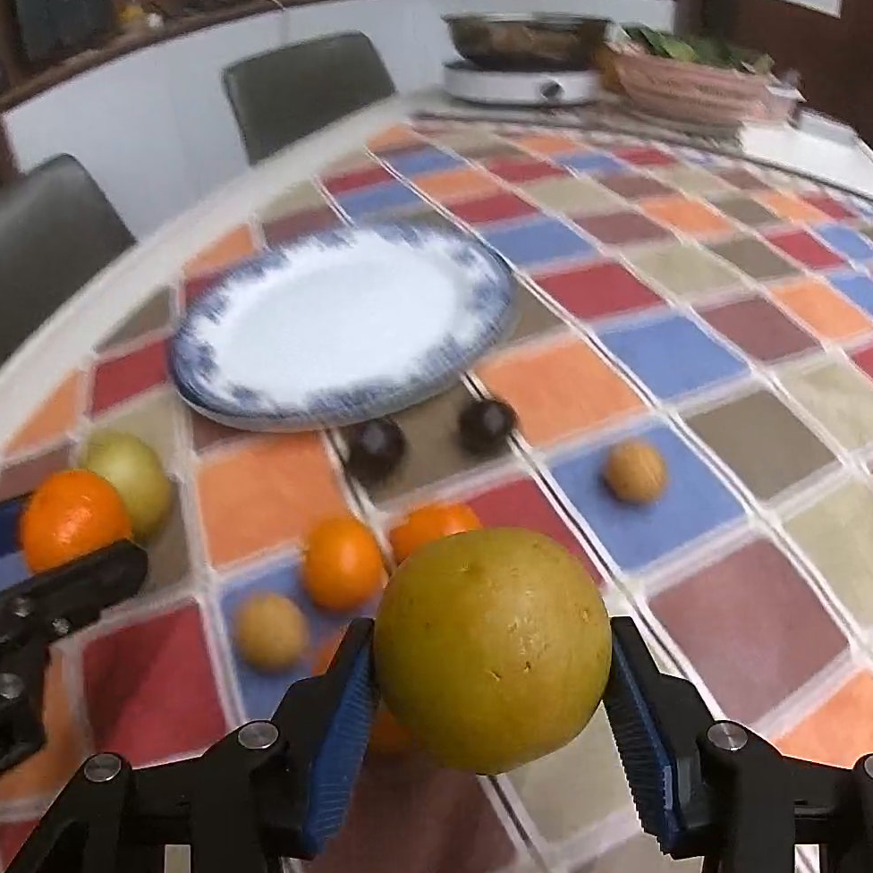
Q1. Which direction, right or left, gets the glazed blue-and-white porcelain plate at (346, 325) over to the yellow-green round fruit at (490, 627)?
A1. Right

Q2. In this gripper camera view, is the yellow-green round fruit at (490, 627) narrow enough to fit between fingers that open to 2.9 inches? Answer yes or no.
A2. Yes

Q3. In image coordinates, must the yellow-green round fruit at (490, 627) move up or down to reach the glazed blue-and-white porcelain plate at (346, 325)?
A3. Up

Q4. Is the yellow-green round fruit at (490, 627) closer to the camera or farther from it than the glazed blue-and-white porcelain plate at (346, 325)?
A4. Closer

